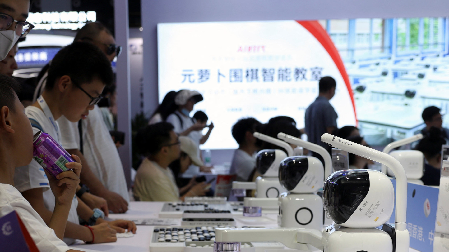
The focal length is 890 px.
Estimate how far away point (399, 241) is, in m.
1.793
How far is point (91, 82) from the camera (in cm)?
264.7
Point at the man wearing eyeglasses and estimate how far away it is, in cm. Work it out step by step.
Pixel: (98, 136)
Edges: (90, 23), (110, 211)
Size in pixels = sqrt((110 - 90)^2 + (211 - 23)^2) = 189 px
Real size: about 73.9 cm
Depth = focal length * real size / size in pixels = 890 * 73.9 / 189 = 348.0 cm
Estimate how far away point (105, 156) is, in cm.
356.1
